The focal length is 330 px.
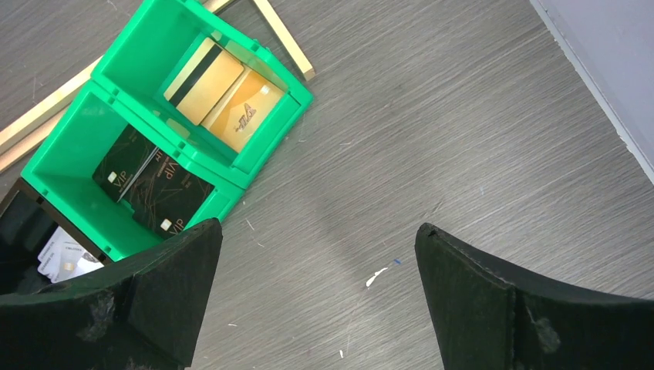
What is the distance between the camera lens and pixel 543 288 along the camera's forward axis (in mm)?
72

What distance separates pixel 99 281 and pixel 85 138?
1.135 feet

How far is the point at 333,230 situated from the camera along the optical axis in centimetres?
36.2

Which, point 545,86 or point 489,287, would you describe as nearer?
point 489,287

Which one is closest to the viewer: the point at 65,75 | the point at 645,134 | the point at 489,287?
the point at 489,287

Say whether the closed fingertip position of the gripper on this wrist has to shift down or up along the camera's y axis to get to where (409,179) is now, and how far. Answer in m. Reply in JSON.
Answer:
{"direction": "up", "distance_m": 0.028}

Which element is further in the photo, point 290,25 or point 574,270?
point 290,25

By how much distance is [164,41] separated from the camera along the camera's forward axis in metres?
0.35

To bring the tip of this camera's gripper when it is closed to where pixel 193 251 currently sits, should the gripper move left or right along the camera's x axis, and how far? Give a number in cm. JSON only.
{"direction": "left", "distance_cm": 4.4}

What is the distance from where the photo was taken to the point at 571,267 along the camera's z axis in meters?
0.33

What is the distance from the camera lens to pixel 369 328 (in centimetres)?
35.1

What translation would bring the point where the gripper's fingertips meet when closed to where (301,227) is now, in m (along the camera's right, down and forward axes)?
(-0.021, 0.025, 0.218)

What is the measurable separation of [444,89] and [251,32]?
0.23m

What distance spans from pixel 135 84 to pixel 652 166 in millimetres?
534

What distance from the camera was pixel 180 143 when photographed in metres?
0.31

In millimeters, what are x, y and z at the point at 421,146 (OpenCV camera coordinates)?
(105, -46, 355)

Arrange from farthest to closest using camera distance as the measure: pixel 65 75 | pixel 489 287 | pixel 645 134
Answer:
pixel 65 75
pixel 645 134
pixel 489 287

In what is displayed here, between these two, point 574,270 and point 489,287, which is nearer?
point 489,287

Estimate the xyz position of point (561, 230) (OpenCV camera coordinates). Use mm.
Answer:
(240, 41, 331)

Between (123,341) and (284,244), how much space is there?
291 millimetres

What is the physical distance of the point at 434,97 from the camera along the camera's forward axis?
0.36 metres

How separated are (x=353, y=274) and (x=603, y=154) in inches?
11.01

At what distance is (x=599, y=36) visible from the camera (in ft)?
1.01

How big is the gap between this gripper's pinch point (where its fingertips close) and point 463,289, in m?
0.07

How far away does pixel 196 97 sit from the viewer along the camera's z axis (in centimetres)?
37.8

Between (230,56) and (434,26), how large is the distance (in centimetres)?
22.8

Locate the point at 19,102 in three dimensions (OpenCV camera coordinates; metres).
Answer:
(-0.386, -0.111, 0.420)
